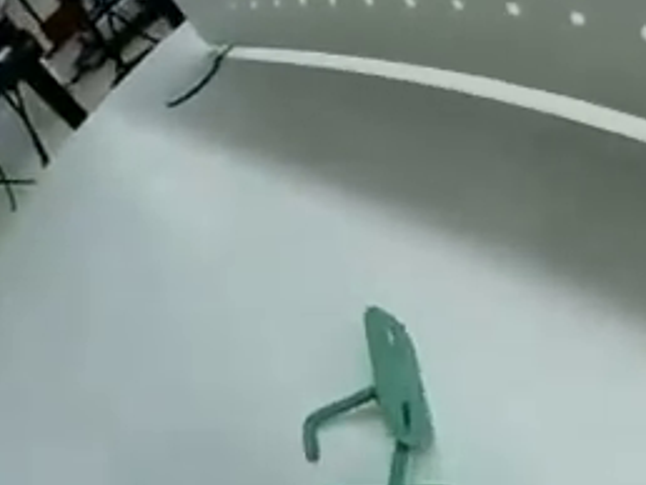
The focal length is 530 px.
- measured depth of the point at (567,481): 11.7 cm.
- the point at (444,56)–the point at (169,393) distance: 18.7 cm.
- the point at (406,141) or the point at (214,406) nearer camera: The point at (214,406).
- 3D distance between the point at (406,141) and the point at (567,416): 14.0 cm.
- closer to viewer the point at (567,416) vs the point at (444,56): The point at (567,416).
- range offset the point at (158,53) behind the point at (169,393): 29.9 cm.
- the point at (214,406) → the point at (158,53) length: 43.0 cm.
